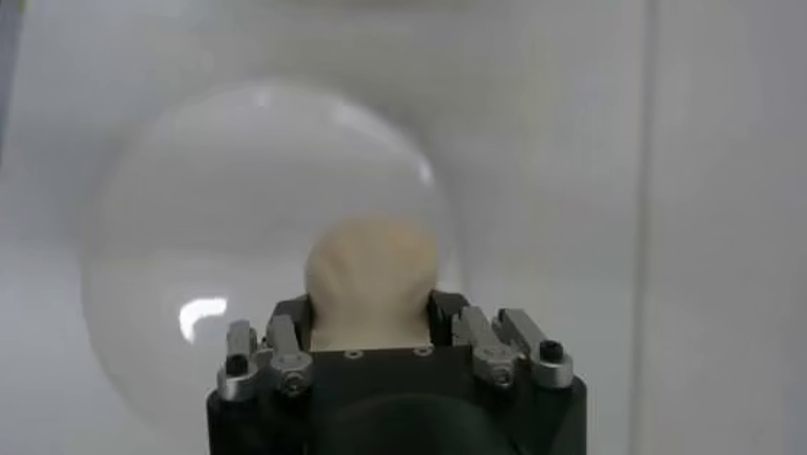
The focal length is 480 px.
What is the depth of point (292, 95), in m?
0.426
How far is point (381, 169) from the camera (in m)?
0.429
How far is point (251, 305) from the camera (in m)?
0.410
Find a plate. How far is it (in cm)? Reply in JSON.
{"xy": [169, 242], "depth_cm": 39.8}
